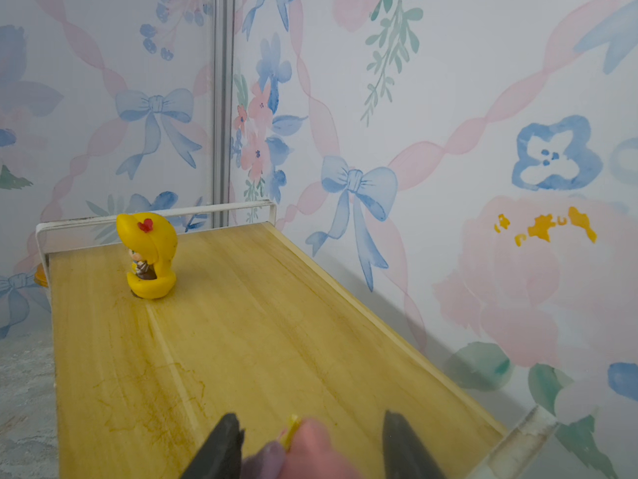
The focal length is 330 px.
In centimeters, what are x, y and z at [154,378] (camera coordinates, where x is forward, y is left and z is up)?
(17.7, 8.9, -7.0)

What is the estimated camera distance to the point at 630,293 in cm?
24.2

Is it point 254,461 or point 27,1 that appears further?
point 27,1

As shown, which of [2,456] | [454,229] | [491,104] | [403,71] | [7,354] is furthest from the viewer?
[7,354]

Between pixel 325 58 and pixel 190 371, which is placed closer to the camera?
pixel 190 371

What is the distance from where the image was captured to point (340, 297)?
10.46 inches

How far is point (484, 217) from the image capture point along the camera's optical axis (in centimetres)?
31.9

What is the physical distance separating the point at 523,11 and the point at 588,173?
13.5cm

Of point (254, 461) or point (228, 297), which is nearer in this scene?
point (254, 461)

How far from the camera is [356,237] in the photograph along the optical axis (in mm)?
459

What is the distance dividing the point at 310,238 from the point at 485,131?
0.998 ft

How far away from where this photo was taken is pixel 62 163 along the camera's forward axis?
22.89 inches

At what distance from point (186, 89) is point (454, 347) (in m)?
0.635

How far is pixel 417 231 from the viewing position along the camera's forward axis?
1.250 feet

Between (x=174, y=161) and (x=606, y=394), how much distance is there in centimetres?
73.9

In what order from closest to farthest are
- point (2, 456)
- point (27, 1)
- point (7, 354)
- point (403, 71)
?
point (403, 71)
point (2, 456)
point (27, 1)
point (7, 354)

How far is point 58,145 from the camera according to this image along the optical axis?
56.8 cm

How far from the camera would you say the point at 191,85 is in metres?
0.657

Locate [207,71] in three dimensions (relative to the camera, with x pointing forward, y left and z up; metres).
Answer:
(0.664, 0.226, 0.313)

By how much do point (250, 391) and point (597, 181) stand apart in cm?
28.2

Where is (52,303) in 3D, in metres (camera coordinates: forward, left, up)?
(0.214, 0.174, -0.039)

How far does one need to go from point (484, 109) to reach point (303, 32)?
11.98 inches

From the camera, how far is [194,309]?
0.746ft
